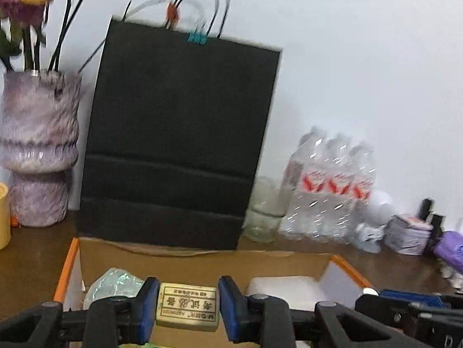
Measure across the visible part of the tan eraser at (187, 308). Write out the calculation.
Physical size ~ 2.0 cm
Endpoints: (186, 329), (190, 284)
Size in the image = sqrt((190 - 186)**2 + (329 - 284)**2) = 45 px
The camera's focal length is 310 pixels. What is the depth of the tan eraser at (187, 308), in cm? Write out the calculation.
Depth = focal length * physical size / size in the image = 310 * 2.0 / 45 = 13.8 cm
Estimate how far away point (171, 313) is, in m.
0.130
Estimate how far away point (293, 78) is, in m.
0.526
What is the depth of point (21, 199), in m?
0.431
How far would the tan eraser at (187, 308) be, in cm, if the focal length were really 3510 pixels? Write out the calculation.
Depth = focal length * physical size / size in the image = 3510 * 2.0 / 45 = 156.0 cm
